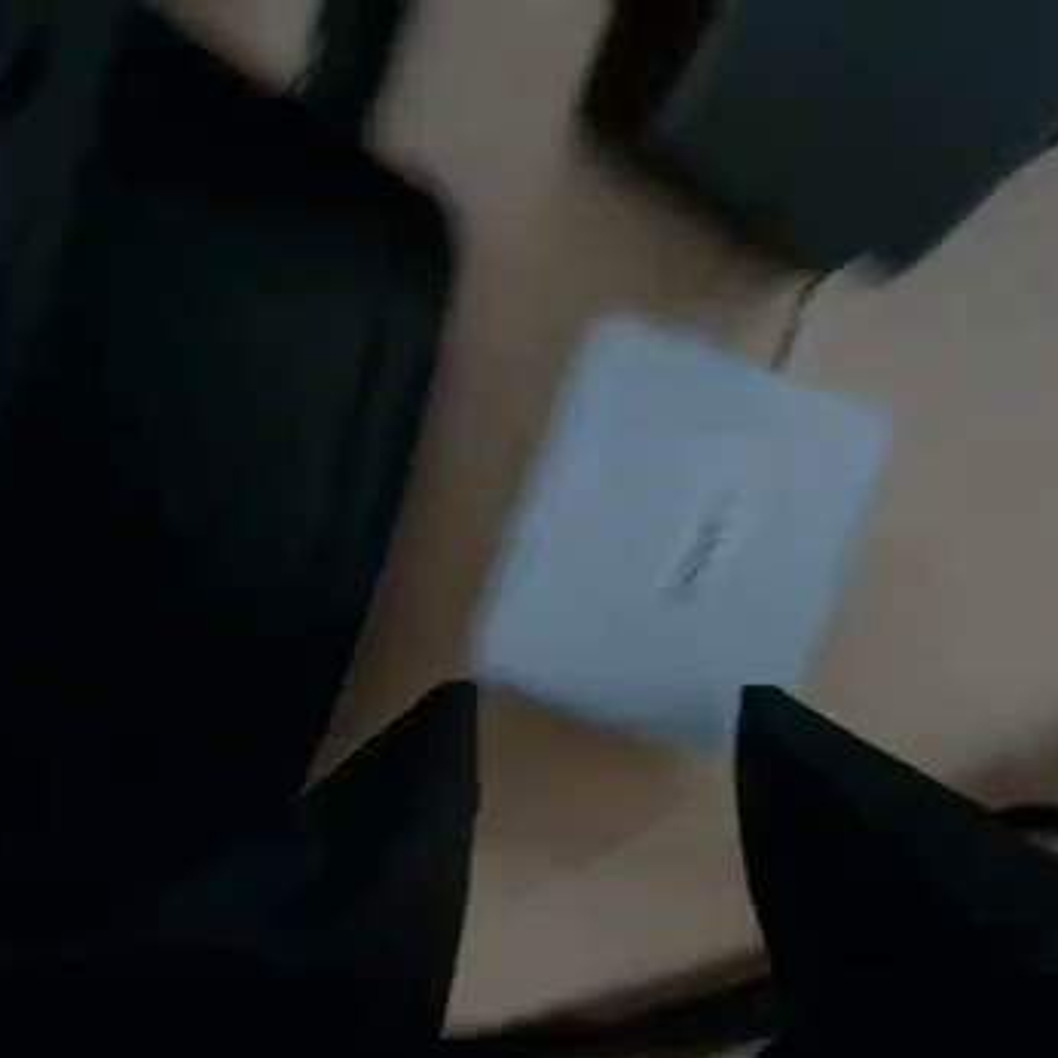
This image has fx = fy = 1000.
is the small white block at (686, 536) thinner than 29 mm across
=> No
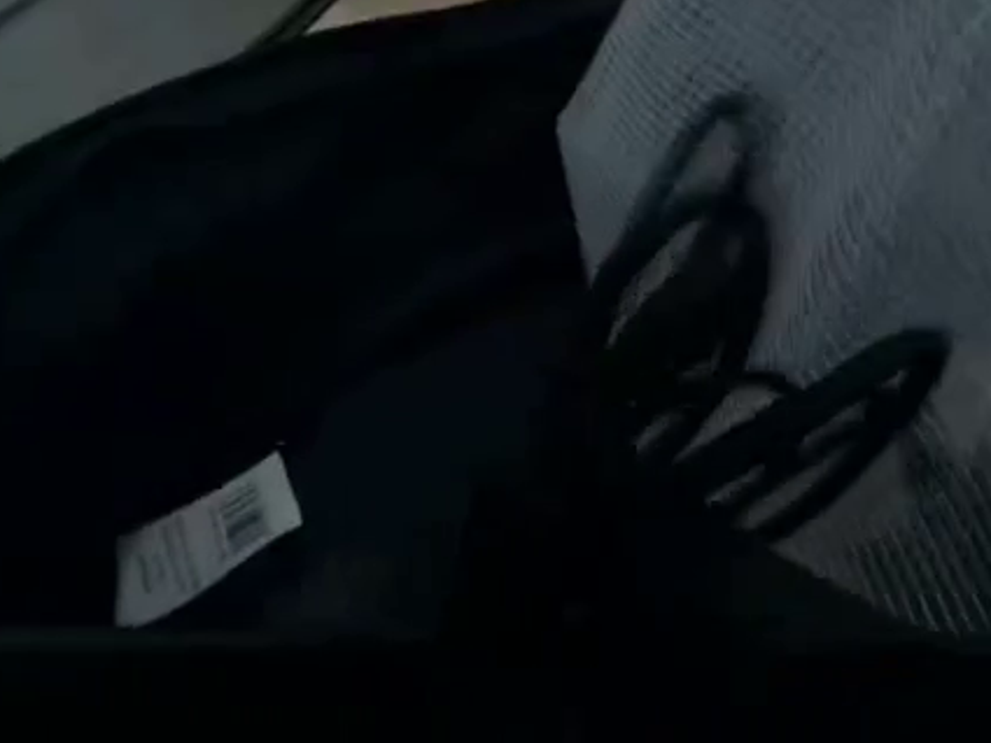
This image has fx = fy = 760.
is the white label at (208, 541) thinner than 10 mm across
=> No
